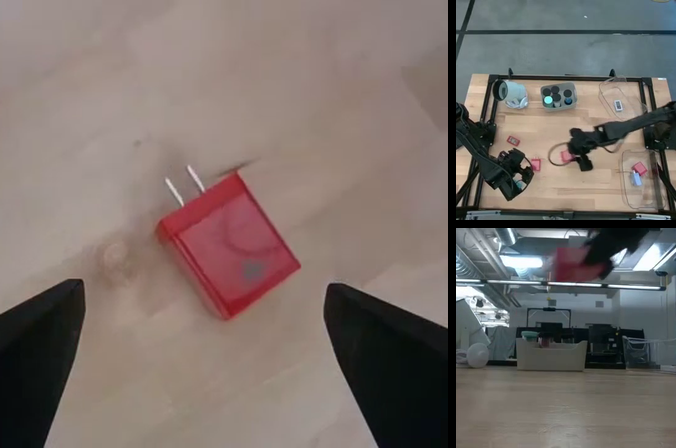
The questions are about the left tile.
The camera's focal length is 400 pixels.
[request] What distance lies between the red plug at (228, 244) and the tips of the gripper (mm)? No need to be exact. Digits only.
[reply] 79
